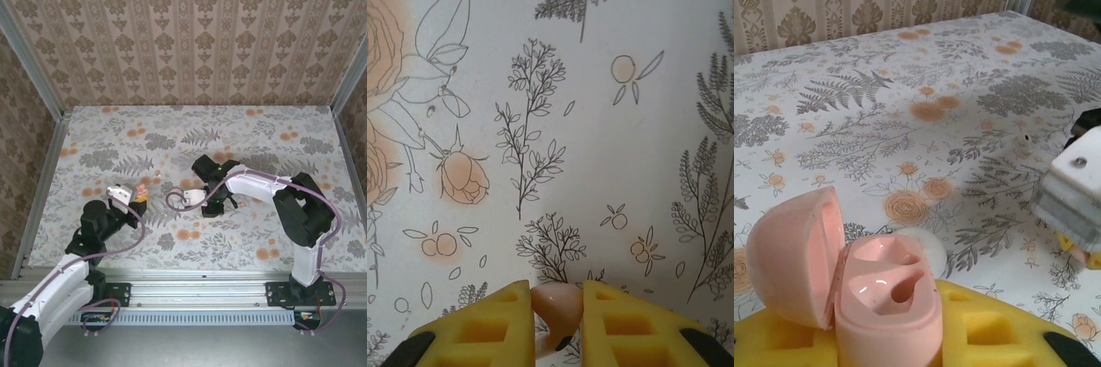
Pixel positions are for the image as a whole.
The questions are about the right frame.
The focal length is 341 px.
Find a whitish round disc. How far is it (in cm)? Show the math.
Position in the image: (932, 244)
Edge pixels: (907, 227), (946, 267)
Apparent span = √((946 - 907)² + (267 - 227)²) = 56 px
Real span ≈ 4.8 cm
Distance from the camera = focal length · real span / apparent span = 341 · 4.8 / 56 = 29.2 cm
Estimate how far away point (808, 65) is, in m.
0.52
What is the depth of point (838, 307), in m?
0.06
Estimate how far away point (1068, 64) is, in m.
0.59
